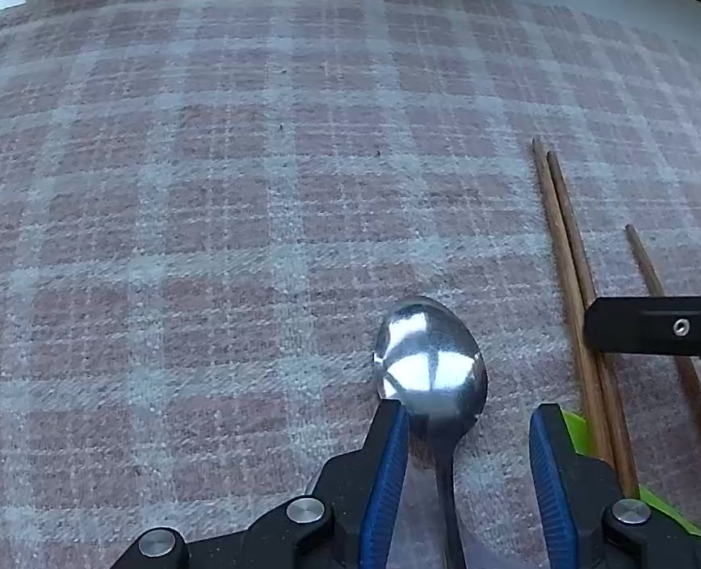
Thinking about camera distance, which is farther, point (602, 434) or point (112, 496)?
point (602, 434)

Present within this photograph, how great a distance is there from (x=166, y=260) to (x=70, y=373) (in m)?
0.050

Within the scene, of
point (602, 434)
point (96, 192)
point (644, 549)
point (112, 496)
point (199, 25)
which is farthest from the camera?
point (199, 25)

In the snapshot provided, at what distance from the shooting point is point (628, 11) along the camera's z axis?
31.4cm

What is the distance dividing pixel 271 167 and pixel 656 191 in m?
0.185

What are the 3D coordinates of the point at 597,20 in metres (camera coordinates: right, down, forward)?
(0.165, -0.192, 0.287)

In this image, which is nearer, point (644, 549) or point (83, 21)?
point (644, 549)

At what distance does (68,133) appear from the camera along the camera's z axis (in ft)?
0.586

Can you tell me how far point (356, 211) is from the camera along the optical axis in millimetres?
180

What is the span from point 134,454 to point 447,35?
0.789ft

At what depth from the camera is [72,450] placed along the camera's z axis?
129 millimetres

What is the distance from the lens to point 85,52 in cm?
20.0

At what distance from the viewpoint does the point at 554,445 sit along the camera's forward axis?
0.310 feet

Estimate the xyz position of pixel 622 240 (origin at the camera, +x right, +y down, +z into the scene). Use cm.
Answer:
(11.8, -2.0, 19.4)

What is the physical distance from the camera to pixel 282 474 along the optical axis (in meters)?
0.136

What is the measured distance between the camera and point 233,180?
0.587 feet

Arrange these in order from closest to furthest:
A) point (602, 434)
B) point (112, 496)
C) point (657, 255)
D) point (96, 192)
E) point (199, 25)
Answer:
point (112, 496) < point (602, 434) < point (96, 192) < point (657, 255) < point (199, 25)

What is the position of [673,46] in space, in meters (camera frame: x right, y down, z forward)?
(0.245, -0.196, 0.300)

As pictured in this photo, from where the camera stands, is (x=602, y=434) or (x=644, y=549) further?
(x=602, y=434)

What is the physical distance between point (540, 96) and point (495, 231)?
0.320ft

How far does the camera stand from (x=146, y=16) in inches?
8.53

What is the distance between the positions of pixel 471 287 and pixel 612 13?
0.293 m

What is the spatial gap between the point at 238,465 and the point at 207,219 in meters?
0.083
